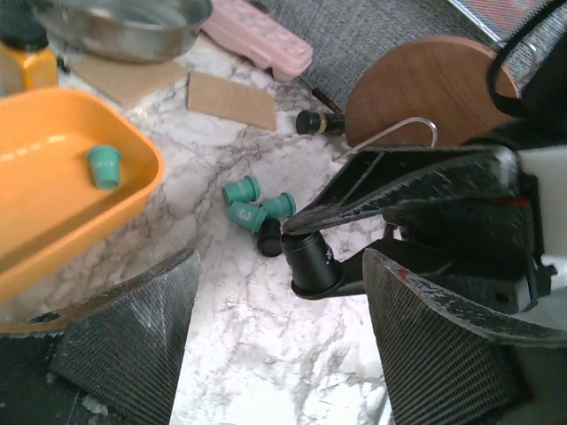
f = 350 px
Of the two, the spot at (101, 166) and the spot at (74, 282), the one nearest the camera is the spot at (74, 282).
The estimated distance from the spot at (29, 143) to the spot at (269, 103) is 37.4 centimetres.
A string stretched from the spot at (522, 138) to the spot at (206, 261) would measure 31.6 centimetres.
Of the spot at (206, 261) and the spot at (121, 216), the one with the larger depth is the spot at (206, 261).
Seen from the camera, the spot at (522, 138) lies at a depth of 21.3 centimetres.
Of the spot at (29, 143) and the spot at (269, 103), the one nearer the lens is the spot at (29, 143).
